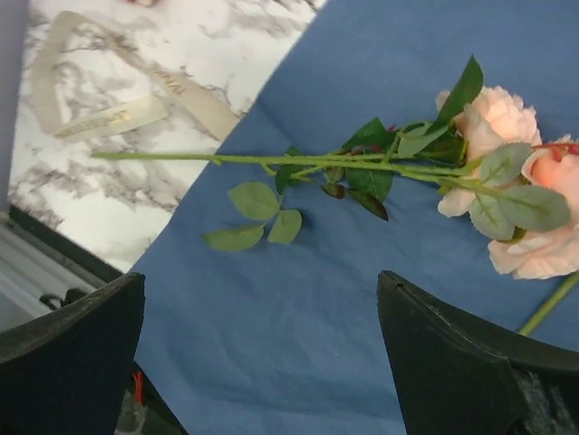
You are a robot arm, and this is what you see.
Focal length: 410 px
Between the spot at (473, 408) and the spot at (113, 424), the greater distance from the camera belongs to the spot at (113, 424).
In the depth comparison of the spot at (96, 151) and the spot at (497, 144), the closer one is the spot at (497, 144).
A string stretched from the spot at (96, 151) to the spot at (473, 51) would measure 14 inches.
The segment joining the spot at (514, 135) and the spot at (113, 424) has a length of 9 inches.
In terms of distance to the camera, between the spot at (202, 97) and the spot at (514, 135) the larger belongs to the spot at (202, 97).
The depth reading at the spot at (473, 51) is 10 inches.
